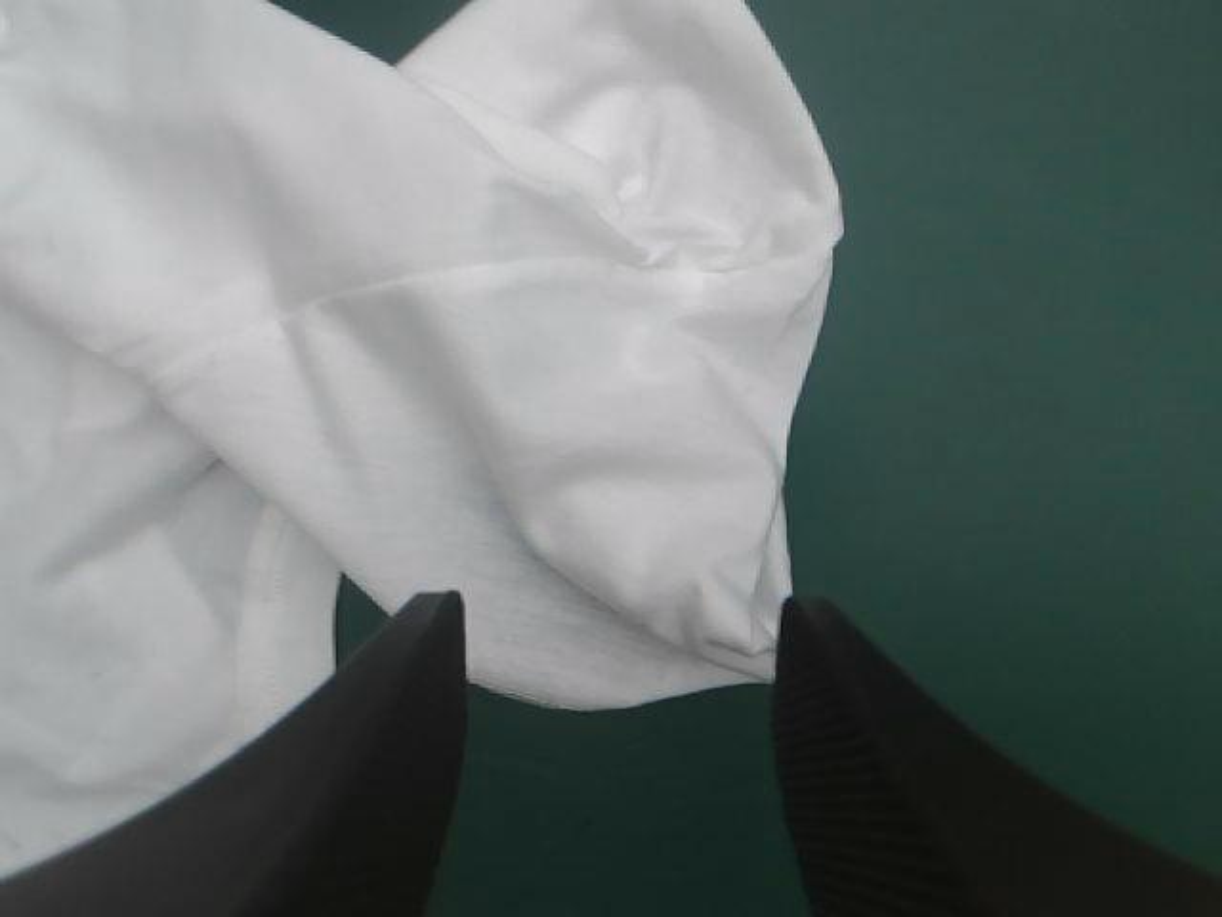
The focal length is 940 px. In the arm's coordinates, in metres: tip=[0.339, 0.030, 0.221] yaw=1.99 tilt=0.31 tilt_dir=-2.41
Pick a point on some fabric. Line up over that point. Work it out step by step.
Fabric: pixel (461, 319)
Going straight down, the gripper lands at: (657, 517)
Error right in the image ≈ -0.050 m
Error up in the image ≈ 0.047 m
Image right, in the arm's axes = (cos(yaw), sin(yaw)) = (cos(1.99), sin(1.99)) = (-0.407, 0.913)
Image up, in the arm's axes = (-sin(yaw), cos(yaw)) = (-0.913, -0.407)
Move = error right * image right + error up * image up = -0.050 * (-0.407, 0.913) + 0.047 * (-0.913, -0.407) = (-0.023, -0.065) m
Goal = tip + move = (0.339, 0.030) + (-0.023, -0.065) = (0.316, -0.035) m
Distance to move = sqrt((-0.023)^2 + (-0.065)^2) = 0.069 m
Lined up already (within 0.02 m)? 0.069 >= 0.02, so no
